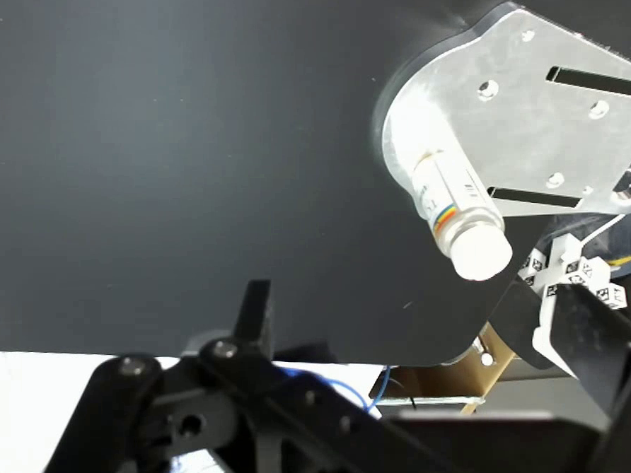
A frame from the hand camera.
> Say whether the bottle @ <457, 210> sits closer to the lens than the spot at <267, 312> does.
Nope.
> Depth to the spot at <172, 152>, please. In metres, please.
0.427 metres.
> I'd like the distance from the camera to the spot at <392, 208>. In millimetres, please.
491 millimetres.
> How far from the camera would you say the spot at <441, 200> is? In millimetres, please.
389 millimetres.
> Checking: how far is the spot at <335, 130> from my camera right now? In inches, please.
17.0 inches.
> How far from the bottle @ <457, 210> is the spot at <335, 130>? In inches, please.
4.9 inches.
